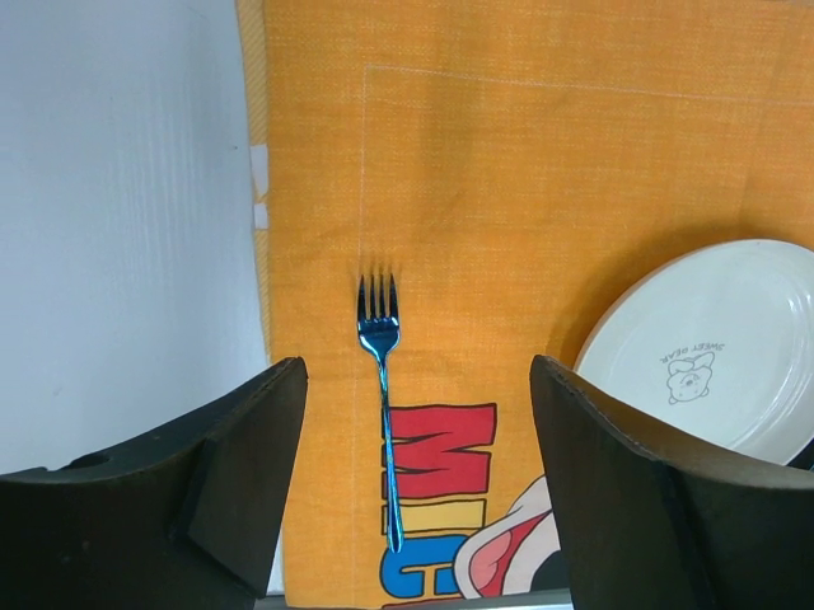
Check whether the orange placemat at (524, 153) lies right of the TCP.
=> yes
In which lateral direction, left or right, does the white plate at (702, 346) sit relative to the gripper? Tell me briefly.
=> My answer: right.
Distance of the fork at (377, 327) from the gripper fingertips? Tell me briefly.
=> 14 centimetres, roughly.
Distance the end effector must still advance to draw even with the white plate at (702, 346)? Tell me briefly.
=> Roughly 11 centimetres.
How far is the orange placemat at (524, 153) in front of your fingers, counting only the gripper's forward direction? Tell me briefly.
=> Roughly 15 centimetres ahead of the tips.
